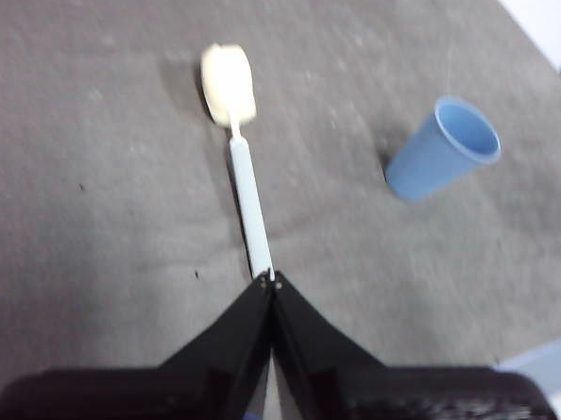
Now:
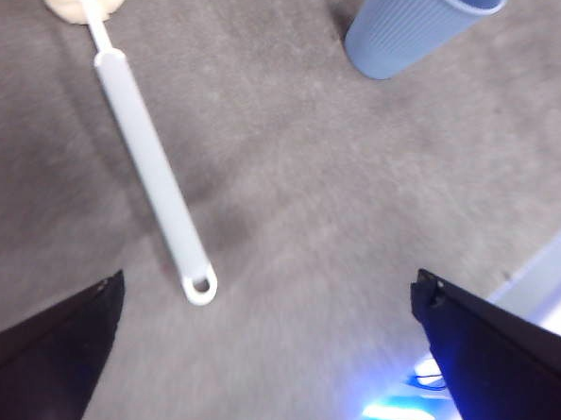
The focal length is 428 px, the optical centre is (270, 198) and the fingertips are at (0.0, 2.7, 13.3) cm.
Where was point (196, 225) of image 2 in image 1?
[268, 252]
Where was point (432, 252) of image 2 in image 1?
[436, 324]
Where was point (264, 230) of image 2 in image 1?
[312, 270]
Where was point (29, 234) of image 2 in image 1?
[168, 227]
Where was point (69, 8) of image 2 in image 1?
[220, 114]
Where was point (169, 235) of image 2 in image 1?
[253, 250]
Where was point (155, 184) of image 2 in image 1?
[250, 217]
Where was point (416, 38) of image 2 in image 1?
[436, 171]
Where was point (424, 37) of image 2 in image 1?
[441, 171]
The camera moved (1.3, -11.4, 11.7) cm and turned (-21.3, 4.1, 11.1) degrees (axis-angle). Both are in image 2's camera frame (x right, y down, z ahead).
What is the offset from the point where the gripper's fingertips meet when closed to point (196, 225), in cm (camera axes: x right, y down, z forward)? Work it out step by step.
Same point in image 1: (268, 252)
Lens distortion: small
Corrected for the turn = (268, 252) rotated by (21.3, -4.1, -11.1) degrees = (232, 94)
Disparity in y = 94 - 225 = -131 px
Pixels from centre = 94 - 198 = -104 px
Depth = (focal length * move down - pixels from centre * move ahead) / disparity = (428 * (-11.4) - (-104) * 11.7) / (-131) = (-4879.2 - (-1216.8)) / (-131) = -3662.4 / (-131) = 28.0 cm
Right of the camera = (x - centre x) * depth / focal length = (196 - 270) * 28.0 / 428 = -4.8 cm
Down from the camera = (y - centre y) * depth / focal length = (225 - 198) * 28.0 / 428 = 1.8 cm
From the fingertips = (right, down, depth) - fingertips = (-4.8, 1.8, 28.0) - (0.0, 2.7, 13.3) = (-4.8, -0.9, 14.7) cm
Is that point where the fingertips would close? no
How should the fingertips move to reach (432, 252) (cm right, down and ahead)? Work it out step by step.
Same point in image 1: (436, 324)
Lens distortion: small
Corrected for the turn = (436, 324) rotated by (21.3, -4.1, -11.1) degrees = (403, 132)
Disparity in y = 132 - 252 = -120 px
Pixels from centre = 132 - 198 = -66 px
Depth = (focal length * move down - pixels from centre * move ahead) / disparity = (428 * (-11.4) - (-66) * 11.7) / (-120) = (-4879.2 - (-772.2)) / (-120) = -4107 / (-120) = 34.2 cm
Right of the camera = (x - centre x) * depth / focal length = (432 - 270) * 34.2 / 428 = 12.9 cm
Down from the camera = (y - centre y) * depth / focal length = (252 - 198) * 34.2 / 428 = 4.3 cm
From the fingertips = (right, down, depth) - fingertips = (12.9, 4.3, 34.2) - (0.0, 2.7, 13.3) = (12.9, 1.6, 20.9) cm
Is that point where the fingertips would close? no
